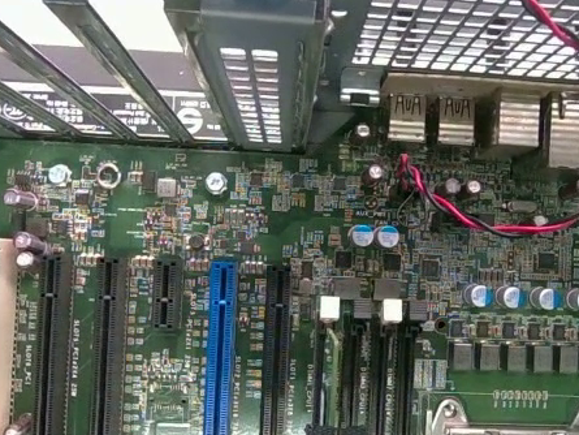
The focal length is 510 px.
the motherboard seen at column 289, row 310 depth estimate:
8 inches
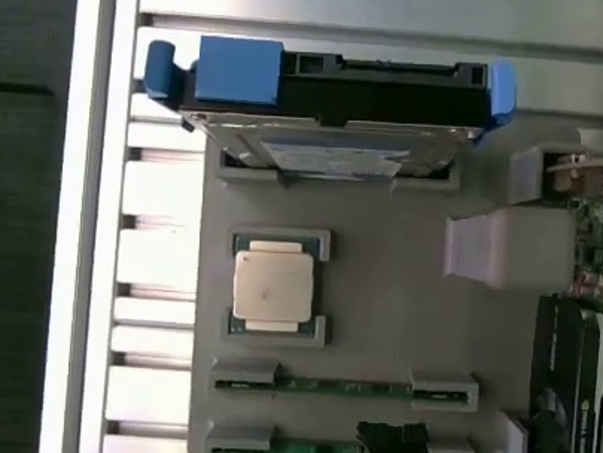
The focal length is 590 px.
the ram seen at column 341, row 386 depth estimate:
13 inches
